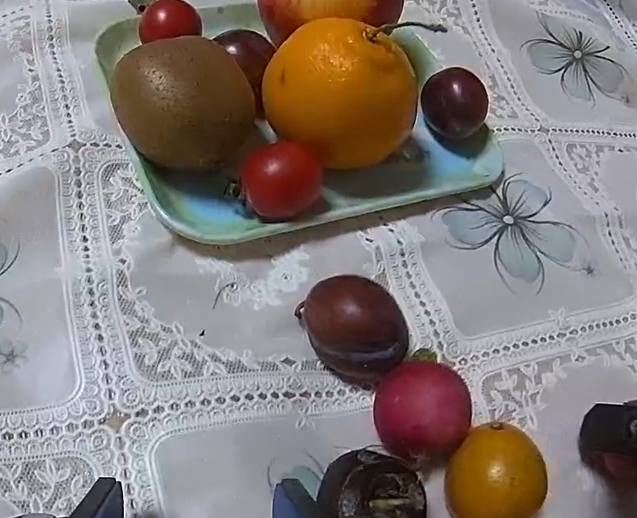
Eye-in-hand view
<question>Say the depth of the spot at pixel (x=574, y=460). A rough figure will do.</question>
<answer>The depth is 22 centimetres.</answer>
<question>The spot at pixel (x=614, y=381) and the spot at pixel (x=329, y=332): which is further from the camera?</question>
<answer>It would be the spot at pixel (x=614, y=381).</answer>
<question>Tell me the distance from the viewpoint to the spot at pixel (x=197, y=209). A rough figure will do.</question>
<answer>25 centimetres.</answer>
<question>Range to the spot at pixel (x=333, y=118)? A rough figure will do.</question>
<answer>The camera is 24 centimetres from the spot at pixel (x=333, y=118).</answer>
<question>Who is nearer to the camera, the spot at pixel (x=433, y=437) or the spot at pixel (x=441, y=195)?</question>
<answer>The spot at pixel (x=433, y=437) is nearer the lens.</answer>
<question>How far are the spot at pixel (x=574, y=460) and the spot at pixel (x=614, y=381) from each other? A rough figure will do.</question>
<answer>Estimated: 5 centimetres.</answer>
